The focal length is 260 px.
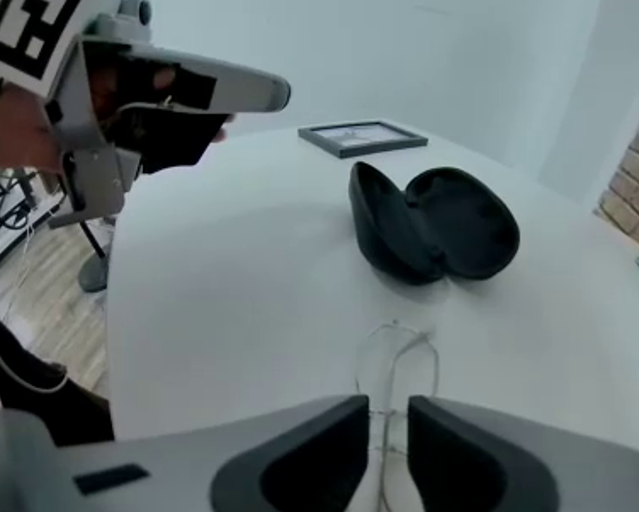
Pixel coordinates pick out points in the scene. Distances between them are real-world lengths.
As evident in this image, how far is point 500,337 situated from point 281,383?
5.59 inches

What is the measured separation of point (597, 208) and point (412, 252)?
695mm

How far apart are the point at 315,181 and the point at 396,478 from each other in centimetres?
30.7

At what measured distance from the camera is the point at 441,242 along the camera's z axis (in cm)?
20.1

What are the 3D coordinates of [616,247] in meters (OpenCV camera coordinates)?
(0.384, -0.018, 0.194)

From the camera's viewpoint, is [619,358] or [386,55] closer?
[619,358]

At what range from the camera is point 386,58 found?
60.0 centimetres

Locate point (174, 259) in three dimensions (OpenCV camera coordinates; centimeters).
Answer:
(-12.8, 0.2, 22.2)

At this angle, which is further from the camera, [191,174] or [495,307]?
[191,174]

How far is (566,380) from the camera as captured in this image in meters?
0.103

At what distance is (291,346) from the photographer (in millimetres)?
151

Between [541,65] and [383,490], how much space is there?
2.891ft

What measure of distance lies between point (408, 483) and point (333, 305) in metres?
0.114

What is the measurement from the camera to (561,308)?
0.472 feet

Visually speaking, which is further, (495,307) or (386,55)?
(386,55)

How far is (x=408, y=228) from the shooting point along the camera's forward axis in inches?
8.59

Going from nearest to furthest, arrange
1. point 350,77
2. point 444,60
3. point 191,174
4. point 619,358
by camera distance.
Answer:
1. point 619,358
2. point 191,174
3. point 444,60
4. point 350,77

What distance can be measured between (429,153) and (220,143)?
0.386 metres

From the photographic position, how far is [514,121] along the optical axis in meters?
0.539

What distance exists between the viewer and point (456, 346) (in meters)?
0.138

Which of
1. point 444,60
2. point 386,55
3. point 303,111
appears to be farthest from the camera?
point 303,111

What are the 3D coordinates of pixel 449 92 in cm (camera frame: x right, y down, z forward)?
(33.4, -46.5, 58.1)

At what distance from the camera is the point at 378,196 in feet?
0.808
